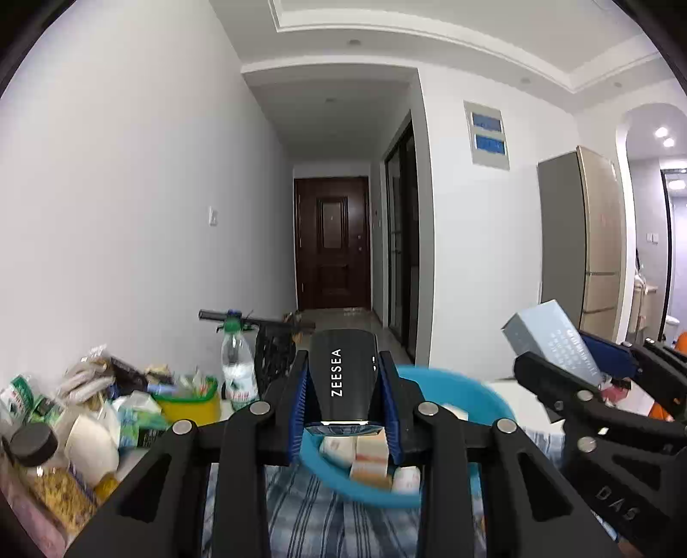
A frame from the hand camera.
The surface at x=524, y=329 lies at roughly 0.11 metres from the camera.
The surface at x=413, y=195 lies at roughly 2.26 metres from the camera.
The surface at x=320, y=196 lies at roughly 4.08 metres from the camera.
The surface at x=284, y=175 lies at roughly 3.22 metres from the camera.
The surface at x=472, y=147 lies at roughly 1.44 metres from the camera.
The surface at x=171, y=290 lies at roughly 0.87 metres from the camera.
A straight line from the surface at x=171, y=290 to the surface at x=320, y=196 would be 3.57 metres long.
